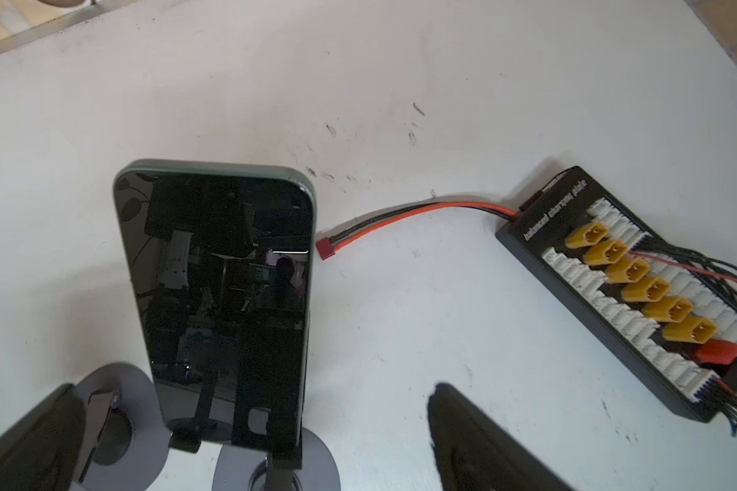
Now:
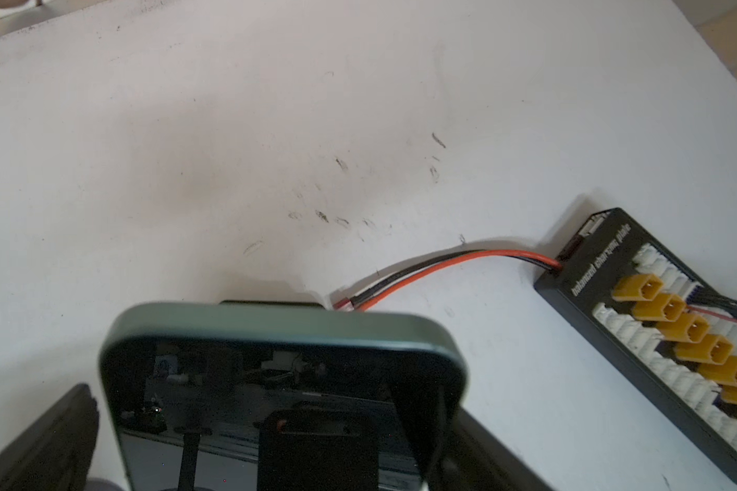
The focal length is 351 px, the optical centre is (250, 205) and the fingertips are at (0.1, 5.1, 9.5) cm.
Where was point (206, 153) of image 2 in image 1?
[218, 120]
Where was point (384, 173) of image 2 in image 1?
[367, 136]
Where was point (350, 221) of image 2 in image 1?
[335, 176]
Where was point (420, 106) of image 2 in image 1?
[404, 81]
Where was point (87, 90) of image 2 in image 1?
[127, 71]
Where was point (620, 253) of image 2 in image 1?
[575, 206]
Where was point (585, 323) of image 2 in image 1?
[536, 265]
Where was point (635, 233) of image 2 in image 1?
[591, 188]
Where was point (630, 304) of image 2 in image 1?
[583, 250]
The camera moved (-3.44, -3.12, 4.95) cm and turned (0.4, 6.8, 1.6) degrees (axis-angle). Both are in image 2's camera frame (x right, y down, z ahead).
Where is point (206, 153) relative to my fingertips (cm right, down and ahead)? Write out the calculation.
In image 1: (218, 120)
Lens distortion: small
With the camera's turn undone = (218, 120) rotated by (-0.4, -6.8, -1.6) degrees = (173, 123)
Shift in x = 173 - 206 = -33 px
Pixels from centre = 173 - 250 = -77 px
Depth = (focal length * move right - pixels from centre * move ahead) / shift = (351 * (-3.44) - (-77) * 4.95) / (-33) = (-1207.44 - (-381.15)) / (-33) = -826.29 / (-33) = 25.0 cm
Right of the camera ~ -3.2 cm
Down from the camera ~ -3.5 cm
Offset = (right, down, depth) - fingertips = (-3.2, -3.5, 25.0) - (0.1, 5.1, 9.5) = (-3.3, -8.6, 15.5) cm
Would closing now pinch that exact spot? no
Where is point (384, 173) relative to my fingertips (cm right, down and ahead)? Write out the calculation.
In image 1: (367, 136)
Lens distortion: small
With the camera's turn undone = (367, 136) rotated by (-0.4, -6.8, -1.6) degrees = (320, 138)
Shift in x = 320 - 384 = -64 px
Pixels from centre = 320 - 250 = 70 px
Depth = (focal length * move right - pixels from centre * move ahead) / shift = (351 * (-3.44) - 70 * 4.95) / (-64) = (-1207.44 - 346.5) / (-64) = -1553.94 / (-64) = 24.3 cm
Right of the camera = (x - centre x) * depth / focal length = (384 - 250) * 24.3 / 351 = 9.3 cm
Down from the camera = (y - centre y) * depth / focal length = (173 - 205) * 24.3 / 351 = -2.2 cm
Offset = (right, down, depth) - fingertips = (9.3, -2.2, 24.3) - (0.1, 5.1, 9.5) = (9.2, -7.3, 14.8) cm
Would closing now pinch that exact spot? no
